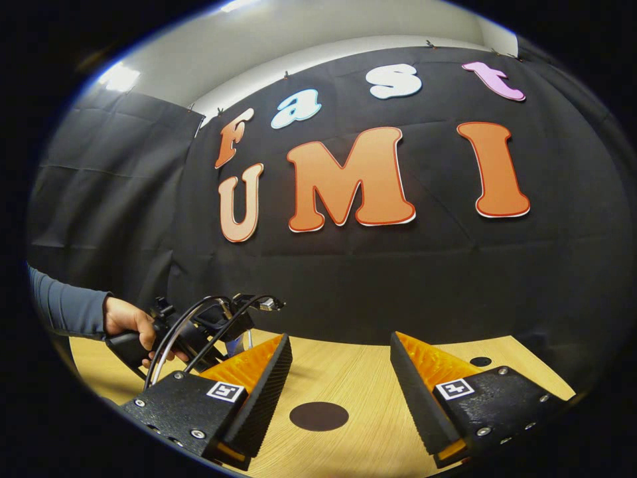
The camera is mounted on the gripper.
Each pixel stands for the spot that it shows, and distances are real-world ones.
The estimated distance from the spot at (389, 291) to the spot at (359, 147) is 45 cm.
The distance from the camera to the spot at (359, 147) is 54 cm.
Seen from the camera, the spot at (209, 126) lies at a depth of 104 cm.
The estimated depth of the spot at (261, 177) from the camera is 74 cm.
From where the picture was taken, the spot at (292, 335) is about 66 cm away.
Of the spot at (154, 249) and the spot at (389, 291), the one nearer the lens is the spot at (389, 291).
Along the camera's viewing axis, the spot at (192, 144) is 104 cm out.
